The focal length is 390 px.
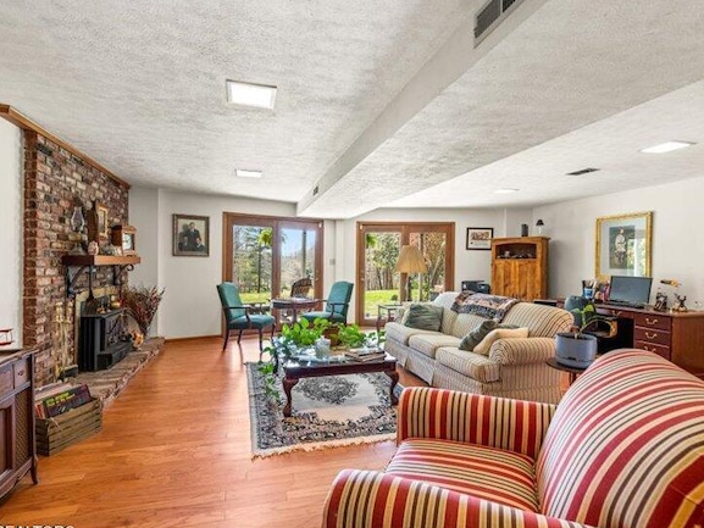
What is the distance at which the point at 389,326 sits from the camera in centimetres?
483

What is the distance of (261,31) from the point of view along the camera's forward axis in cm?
177

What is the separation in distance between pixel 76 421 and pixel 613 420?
10.2 ft

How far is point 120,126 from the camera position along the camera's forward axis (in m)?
3.03

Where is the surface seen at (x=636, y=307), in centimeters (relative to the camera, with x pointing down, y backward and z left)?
(54, -483, -349)

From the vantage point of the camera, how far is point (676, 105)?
2.57m

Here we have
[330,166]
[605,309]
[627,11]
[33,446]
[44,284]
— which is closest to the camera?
[627,11]

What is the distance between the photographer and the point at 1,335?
2.67 meters

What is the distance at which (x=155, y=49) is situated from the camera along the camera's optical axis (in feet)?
6.33

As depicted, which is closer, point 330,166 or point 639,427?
point 639,427

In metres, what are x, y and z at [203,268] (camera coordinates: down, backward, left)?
(0.08, -6.08, 2.37)

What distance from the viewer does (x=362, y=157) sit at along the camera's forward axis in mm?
3130

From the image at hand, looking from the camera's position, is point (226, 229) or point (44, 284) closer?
point (44, 284)

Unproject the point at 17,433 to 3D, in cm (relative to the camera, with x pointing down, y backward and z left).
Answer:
(90, -200, 177)

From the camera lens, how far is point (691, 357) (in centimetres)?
433

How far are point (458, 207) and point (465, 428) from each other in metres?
6.16

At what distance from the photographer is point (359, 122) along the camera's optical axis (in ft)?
9.57

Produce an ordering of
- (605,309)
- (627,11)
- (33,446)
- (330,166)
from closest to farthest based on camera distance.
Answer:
(627,11) < (33,446) < (330,166) < (605,309)

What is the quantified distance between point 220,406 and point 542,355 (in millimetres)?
2688

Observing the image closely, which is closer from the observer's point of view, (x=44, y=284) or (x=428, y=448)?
(x=428, y=448)

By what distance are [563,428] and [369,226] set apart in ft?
20.3

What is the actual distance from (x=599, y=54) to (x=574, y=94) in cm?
39

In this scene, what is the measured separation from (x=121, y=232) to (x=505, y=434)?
185 inches
